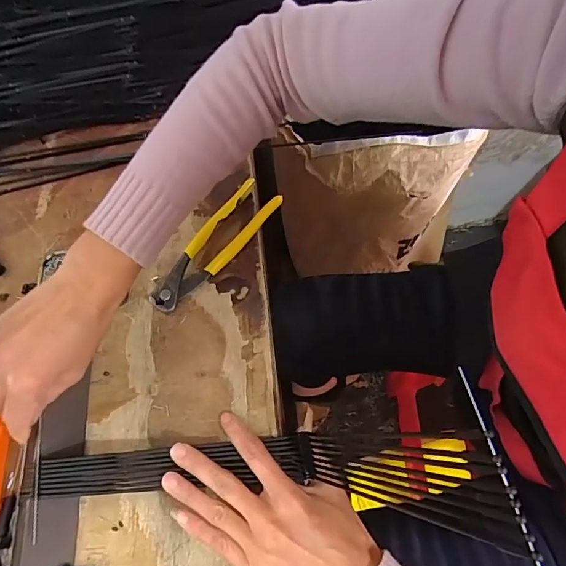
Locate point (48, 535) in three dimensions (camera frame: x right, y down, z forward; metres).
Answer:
(-0.184, 0.198, 0.329)

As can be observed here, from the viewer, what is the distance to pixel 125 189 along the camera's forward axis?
330 mm

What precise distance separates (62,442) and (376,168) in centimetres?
54.0

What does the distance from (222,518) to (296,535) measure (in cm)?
5.7

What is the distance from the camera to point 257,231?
17.43 inches

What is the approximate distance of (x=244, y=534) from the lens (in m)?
0.309

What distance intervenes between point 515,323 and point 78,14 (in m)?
0.575

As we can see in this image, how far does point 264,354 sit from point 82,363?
0.153 m

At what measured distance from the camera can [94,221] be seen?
1.082ft

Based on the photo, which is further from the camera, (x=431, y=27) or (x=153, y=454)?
(x=153, y=454)

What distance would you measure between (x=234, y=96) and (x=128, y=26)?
0.914ft

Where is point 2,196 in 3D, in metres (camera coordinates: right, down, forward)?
(-0.320, -0.099, 0.492)

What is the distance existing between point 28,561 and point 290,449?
0.709 feet

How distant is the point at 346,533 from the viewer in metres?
0.320

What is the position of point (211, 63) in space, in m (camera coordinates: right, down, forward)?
(-0.057, -0.173, 0.348)

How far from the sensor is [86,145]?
0.511 meters

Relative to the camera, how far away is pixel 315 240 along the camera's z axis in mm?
872

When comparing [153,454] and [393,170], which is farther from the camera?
[393,170]

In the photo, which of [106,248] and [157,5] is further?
[157,5]

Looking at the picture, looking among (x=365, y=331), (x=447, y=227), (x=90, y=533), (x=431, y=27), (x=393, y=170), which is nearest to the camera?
(x=431, y=27)

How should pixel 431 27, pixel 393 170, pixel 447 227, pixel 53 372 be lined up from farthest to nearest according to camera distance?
pixel 447 227 > pixel 393 170 > pixel 53 372 > pixel 431 27

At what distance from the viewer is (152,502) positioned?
352mm

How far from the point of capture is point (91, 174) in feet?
1.618
